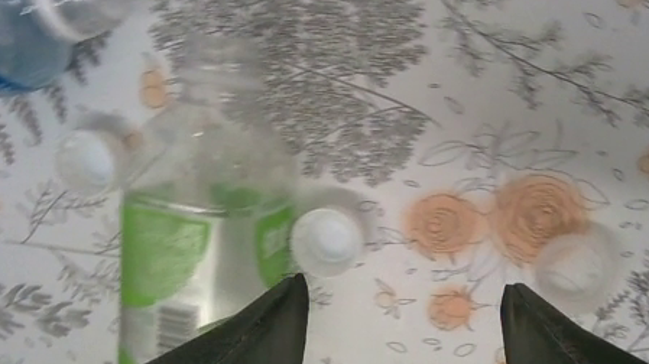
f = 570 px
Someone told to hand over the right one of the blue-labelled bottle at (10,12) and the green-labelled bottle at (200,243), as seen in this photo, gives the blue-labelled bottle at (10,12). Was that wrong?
yes
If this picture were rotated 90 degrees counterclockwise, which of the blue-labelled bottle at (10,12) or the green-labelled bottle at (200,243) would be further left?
the blue-labelled bottle
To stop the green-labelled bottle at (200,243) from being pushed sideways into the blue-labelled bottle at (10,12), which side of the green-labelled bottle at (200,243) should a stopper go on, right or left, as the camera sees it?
left
